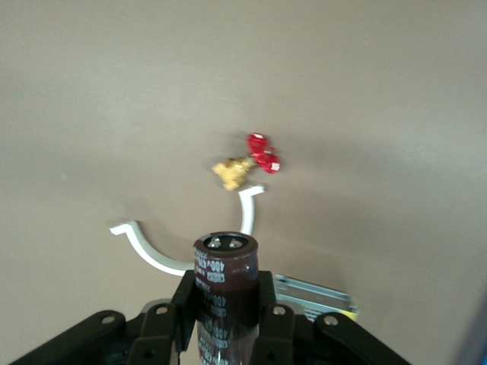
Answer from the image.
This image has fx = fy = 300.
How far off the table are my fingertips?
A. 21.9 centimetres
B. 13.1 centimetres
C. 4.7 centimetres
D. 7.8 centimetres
A
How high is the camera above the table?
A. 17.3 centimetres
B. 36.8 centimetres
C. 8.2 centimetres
B
